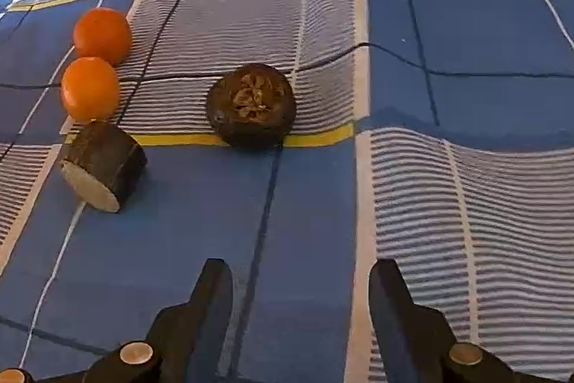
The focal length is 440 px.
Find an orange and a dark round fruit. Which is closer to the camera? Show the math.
Orange: at (90, 86), depth ~ 21.3 cm
Dark round fruit: at (251, 105), depth ~ 19.1 cm
Depths: 19.1 < 21.3
Closer to the camera: dark round fruit
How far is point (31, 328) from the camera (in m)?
0.152
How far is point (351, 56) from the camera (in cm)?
21.1
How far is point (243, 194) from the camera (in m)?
0.186
